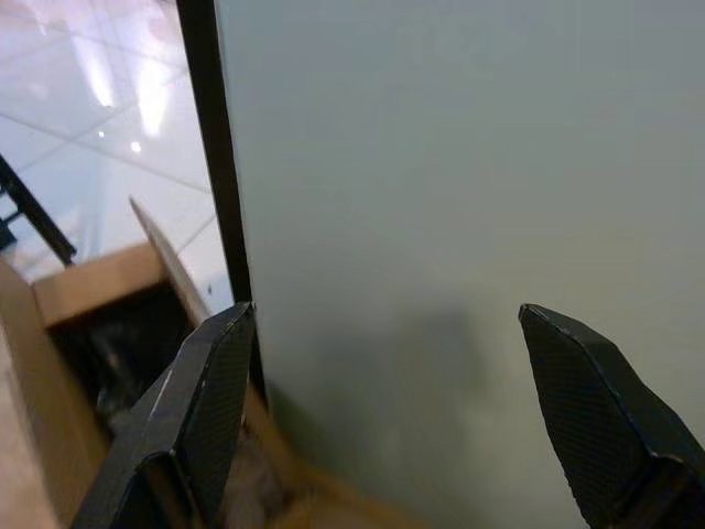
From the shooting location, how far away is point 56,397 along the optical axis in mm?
451

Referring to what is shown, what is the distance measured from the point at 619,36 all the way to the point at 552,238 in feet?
0.30

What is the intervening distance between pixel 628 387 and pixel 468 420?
0.31 metres

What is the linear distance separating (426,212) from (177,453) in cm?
19.3

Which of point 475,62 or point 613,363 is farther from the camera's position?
point 475,62

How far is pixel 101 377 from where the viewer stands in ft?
1.80

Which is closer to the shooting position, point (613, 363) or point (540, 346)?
point (613, 363)

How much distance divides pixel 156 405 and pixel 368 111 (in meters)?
0.17

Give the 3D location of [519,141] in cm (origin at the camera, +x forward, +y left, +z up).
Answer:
(19.0, -7.2, 5.1)

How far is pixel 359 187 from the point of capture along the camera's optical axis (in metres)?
0.25

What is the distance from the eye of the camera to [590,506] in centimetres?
8.2

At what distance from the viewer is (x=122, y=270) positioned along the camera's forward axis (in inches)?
22.81

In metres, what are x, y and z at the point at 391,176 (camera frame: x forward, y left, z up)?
(0.234, -0.021, 0.044)

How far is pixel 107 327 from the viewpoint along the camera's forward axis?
0.56m

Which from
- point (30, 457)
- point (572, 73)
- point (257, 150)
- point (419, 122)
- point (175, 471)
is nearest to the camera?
point (175, 471)

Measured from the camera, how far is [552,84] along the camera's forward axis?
170mm

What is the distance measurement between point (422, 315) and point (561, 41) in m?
0.19

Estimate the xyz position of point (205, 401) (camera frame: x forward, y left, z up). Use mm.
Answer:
(76, 25, -25)

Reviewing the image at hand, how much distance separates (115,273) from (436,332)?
1.501 feet

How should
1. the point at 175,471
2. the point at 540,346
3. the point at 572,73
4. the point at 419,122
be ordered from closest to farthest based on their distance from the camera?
the point at 175,471
the point at 540,346
the point at 572,73
the point at 419,122

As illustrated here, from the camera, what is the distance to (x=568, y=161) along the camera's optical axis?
18.7 cm

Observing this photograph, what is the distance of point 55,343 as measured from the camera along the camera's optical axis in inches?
20.74
